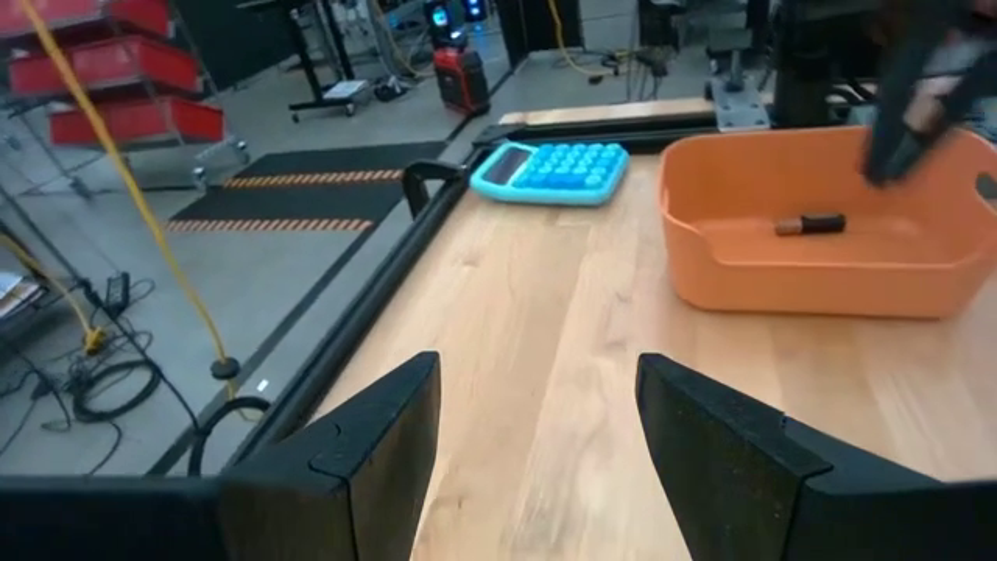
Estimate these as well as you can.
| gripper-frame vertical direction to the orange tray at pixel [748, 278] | down |
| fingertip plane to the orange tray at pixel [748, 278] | 21.3 centimetres |
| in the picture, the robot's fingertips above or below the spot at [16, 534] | above |
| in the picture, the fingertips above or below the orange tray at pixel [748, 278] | below |
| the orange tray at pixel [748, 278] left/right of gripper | right |
